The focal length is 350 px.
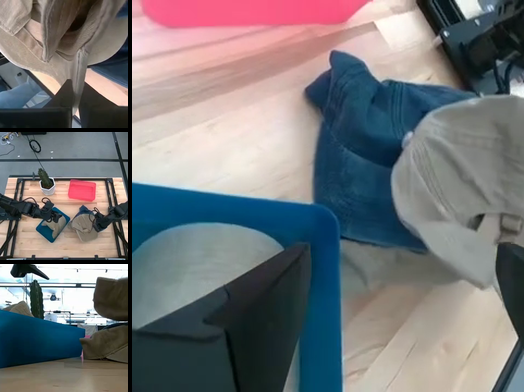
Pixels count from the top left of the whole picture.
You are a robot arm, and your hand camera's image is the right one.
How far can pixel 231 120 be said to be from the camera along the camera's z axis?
13.80 inches

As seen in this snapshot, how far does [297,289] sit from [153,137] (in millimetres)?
270

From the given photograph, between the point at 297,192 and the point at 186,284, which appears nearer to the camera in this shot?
the point at 186,284

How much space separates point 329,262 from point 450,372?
0.227 meters

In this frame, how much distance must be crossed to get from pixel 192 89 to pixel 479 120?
0.270 metres

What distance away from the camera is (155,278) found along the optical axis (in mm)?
237

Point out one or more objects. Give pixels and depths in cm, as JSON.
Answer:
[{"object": "denim hat", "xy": [371, 142], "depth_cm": 33.6}]

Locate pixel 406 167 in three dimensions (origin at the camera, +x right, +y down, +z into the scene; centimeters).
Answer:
(6.8, -2.5, 30.1)

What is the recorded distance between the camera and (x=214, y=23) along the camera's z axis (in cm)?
36.5

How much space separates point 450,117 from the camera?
32.1cm

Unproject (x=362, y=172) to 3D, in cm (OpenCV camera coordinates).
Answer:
(3.4, -2.3, 34.1)

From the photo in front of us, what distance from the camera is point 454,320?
0.412 metres

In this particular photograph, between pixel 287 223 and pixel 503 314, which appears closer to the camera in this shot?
pixel 287 223

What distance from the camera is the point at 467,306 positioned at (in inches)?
16.91

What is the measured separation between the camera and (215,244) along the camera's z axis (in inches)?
9.84

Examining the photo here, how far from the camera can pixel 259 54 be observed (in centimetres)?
38.7

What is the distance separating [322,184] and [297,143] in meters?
0.053
